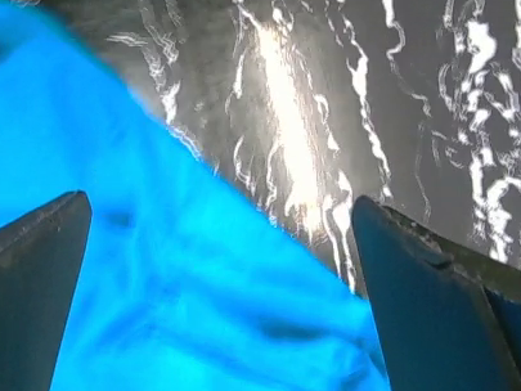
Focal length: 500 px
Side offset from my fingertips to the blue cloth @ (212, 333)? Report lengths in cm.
I'd say 0.9 centimeters to the left.
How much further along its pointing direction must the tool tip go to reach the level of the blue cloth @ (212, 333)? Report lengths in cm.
Approximately 4.8 centimeters.
